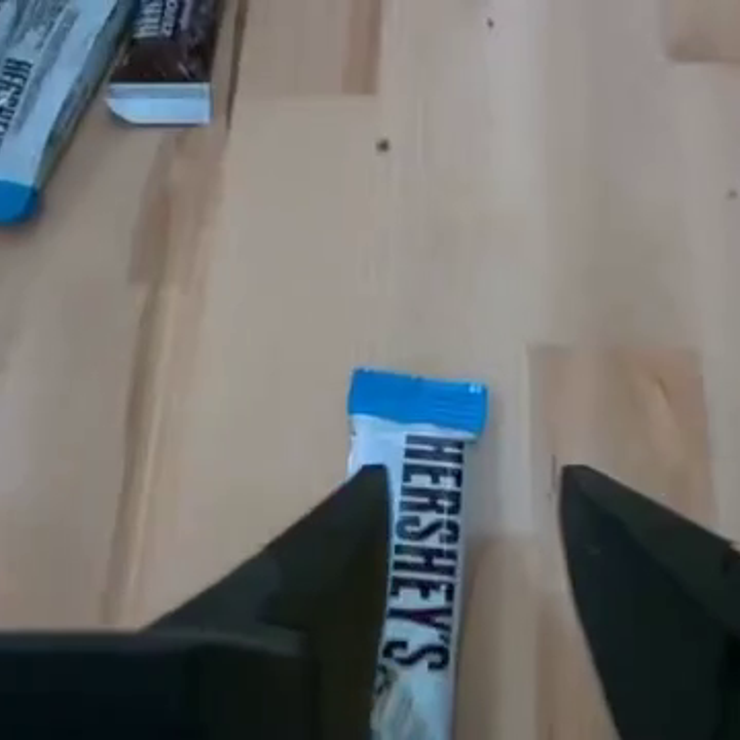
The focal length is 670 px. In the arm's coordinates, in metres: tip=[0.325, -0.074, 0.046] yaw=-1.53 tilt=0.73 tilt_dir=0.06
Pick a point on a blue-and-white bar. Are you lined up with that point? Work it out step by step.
Blue-and-white bar: pixel (420, 553)
Going straight down, the gripper lands at: (466, 532)
Error right in the image: about -0.010 m
Error up in the image: about -0.006 m
Image right, in the arm's axes = (cos(yaw), sin(yaw)) = (cos(-1.53), sin(-1.53)) = (0.041, -0.999)
Image up, in the arm's axes = (-sin(yaw), cos(yaw)) = (0.999, 0.041)
Move = error right * image right + error up * image up = -0.010 * (0.041, -0.999) + (-0.006) * (0.999, 0.041) = (-0.006, 0.010) m
Target = tip + move = (0.325, -0.074) + (-0.006, 0.010) = (0.319, -0.064) m
Length of the move = sqrt((-0.006)^2 + 0.010^2) = 0.012 m
Lined up (within 0.02 m)? 0.012 < 0.02, so yes
